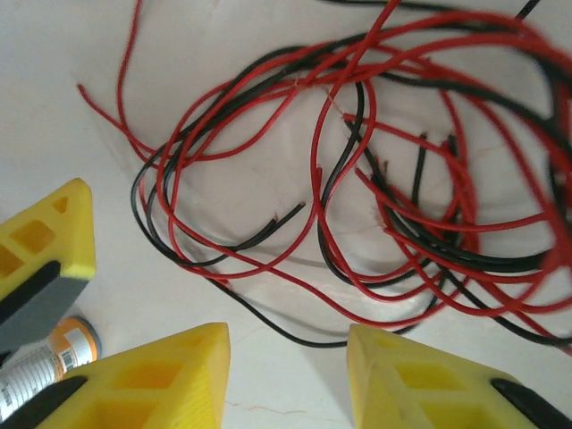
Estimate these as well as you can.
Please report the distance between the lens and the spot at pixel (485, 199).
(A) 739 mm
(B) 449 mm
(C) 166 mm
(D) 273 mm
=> (C)
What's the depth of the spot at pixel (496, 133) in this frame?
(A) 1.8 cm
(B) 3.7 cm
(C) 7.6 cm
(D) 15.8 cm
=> (D)
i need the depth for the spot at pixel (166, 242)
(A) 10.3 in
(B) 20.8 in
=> (A)
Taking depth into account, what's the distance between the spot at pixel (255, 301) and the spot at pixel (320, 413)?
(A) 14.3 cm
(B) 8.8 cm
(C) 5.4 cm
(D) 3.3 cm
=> (B)
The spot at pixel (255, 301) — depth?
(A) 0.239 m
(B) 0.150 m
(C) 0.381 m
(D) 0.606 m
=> (A)
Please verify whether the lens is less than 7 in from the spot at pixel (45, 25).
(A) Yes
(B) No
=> (B)
